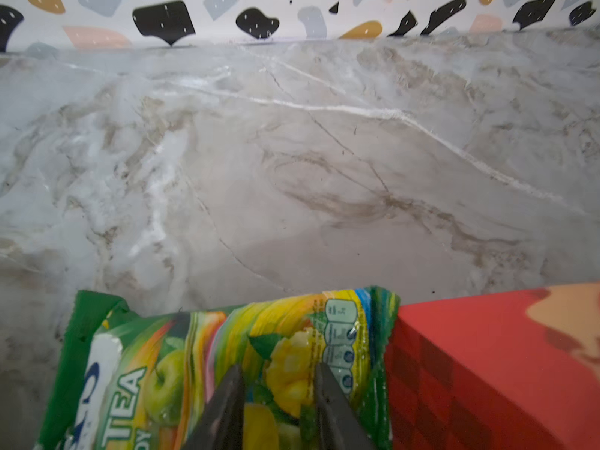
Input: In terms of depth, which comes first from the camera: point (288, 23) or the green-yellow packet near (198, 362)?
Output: The green-yellow packet near (198, 362)
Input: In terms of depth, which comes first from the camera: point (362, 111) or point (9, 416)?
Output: Point (9, 416)
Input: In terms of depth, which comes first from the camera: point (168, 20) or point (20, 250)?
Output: Point (20, 250)
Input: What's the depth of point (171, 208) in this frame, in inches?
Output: 7in
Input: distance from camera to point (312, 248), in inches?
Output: 7in
